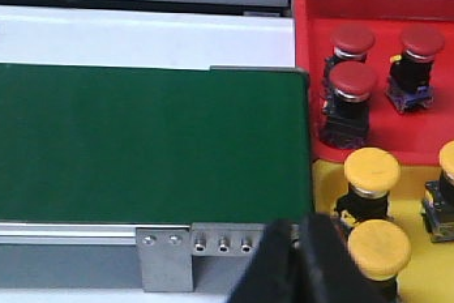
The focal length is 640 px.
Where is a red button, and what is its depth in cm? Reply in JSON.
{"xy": [422, 41], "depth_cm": 53.5}
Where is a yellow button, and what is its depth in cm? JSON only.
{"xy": [378, 243], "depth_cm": 38.2}
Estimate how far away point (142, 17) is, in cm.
66.6
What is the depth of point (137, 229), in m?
0.391
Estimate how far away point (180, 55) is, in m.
0.625
